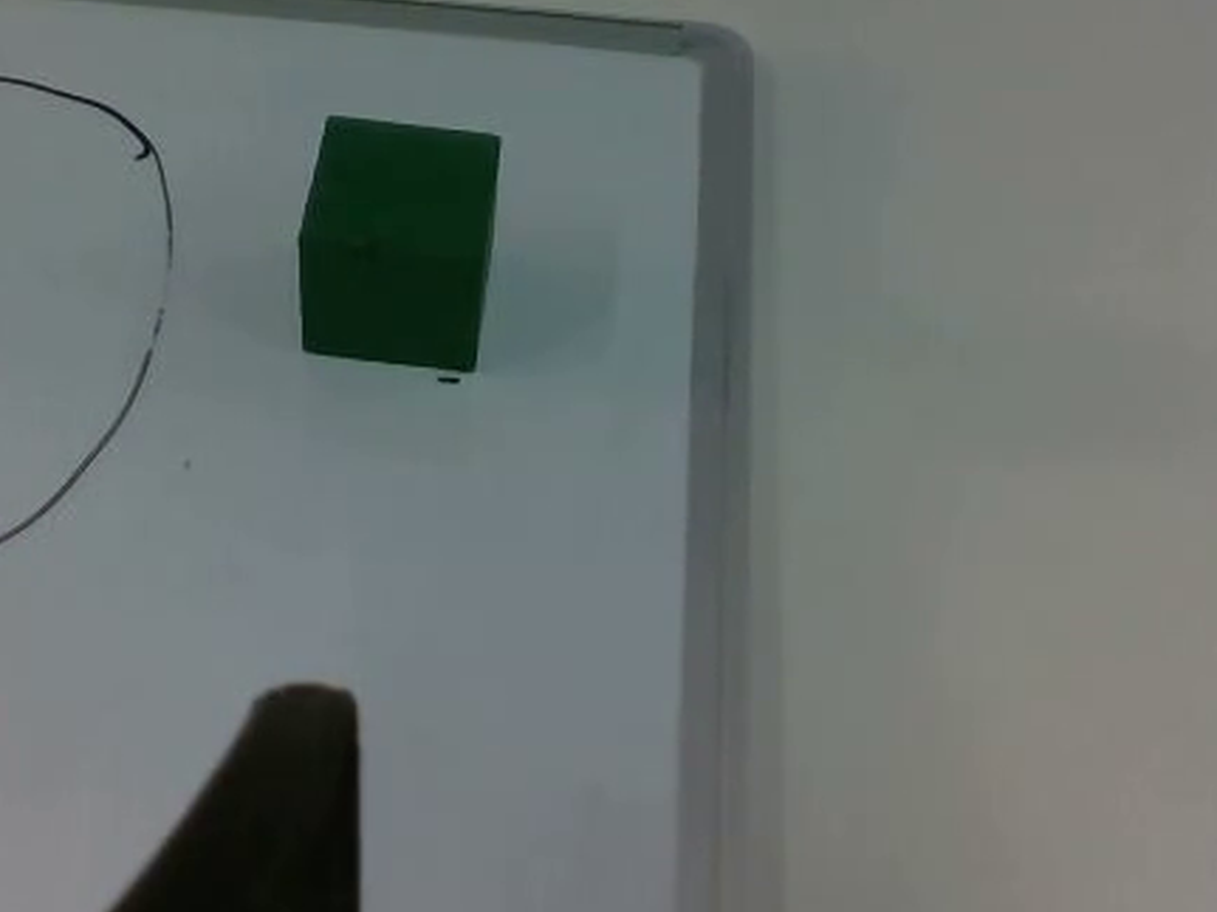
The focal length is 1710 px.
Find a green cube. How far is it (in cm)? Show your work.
Location: (402, 241)
Opposite edges: (381, 360), (410, 124)
Span in the image = √((410 - 381)² + (360 - 124)²) = 238 px
Actual span ≈ 6.6 cm
Distance = focal length × actual span / span in the image = 1710 × 6.6 / 238 = 47.4 cm
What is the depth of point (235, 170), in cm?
53.4
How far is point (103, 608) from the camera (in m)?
0.429
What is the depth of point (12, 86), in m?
0.560
